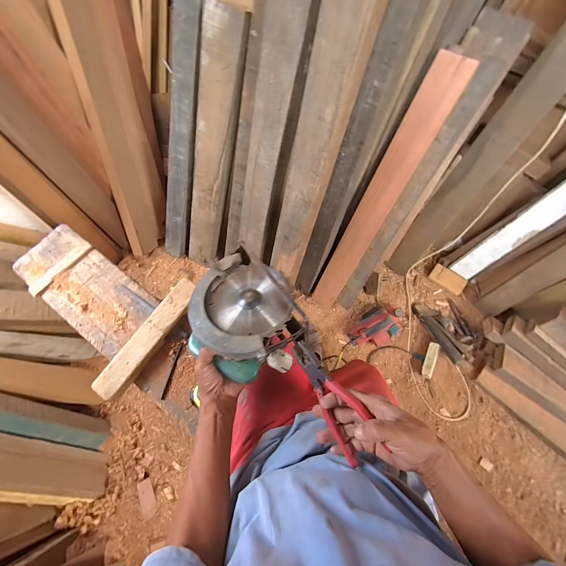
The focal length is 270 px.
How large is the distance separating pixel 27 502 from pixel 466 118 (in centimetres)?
158.1

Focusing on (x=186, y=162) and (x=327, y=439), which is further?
(x=186, y=162)

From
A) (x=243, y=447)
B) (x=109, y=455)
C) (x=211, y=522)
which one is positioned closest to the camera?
(x=211, y=522)

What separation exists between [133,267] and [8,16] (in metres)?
0.903

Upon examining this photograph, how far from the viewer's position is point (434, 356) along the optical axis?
1235 mm

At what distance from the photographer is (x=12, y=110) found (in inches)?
33.92

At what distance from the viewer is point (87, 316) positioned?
28.80 inches

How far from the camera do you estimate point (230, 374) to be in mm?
494

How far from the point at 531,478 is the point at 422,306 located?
0.803m

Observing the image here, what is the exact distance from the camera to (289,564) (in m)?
0.268

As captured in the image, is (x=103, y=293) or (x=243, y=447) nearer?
(x=243, y=447)

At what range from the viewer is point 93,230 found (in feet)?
3.899

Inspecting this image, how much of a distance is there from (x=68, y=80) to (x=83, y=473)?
1.334 m

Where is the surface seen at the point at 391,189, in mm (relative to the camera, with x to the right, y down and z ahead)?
(379, -328, 952)

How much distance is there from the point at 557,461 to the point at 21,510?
6.196 ft

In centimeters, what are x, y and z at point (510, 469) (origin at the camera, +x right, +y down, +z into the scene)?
(94.7, 77.6, 113.4)

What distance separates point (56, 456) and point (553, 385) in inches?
71.58

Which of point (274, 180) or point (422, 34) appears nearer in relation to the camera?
point (422, 34)

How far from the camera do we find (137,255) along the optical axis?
137.0 centimetres

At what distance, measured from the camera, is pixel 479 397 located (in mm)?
1217

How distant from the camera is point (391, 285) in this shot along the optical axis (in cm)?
142.8

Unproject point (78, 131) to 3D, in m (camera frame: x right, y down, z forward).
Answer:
(-0.789, -0.586, 1.054)

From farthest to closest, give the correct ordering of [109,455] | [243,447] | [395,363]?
[395,363] → [109,455] → [243,447]
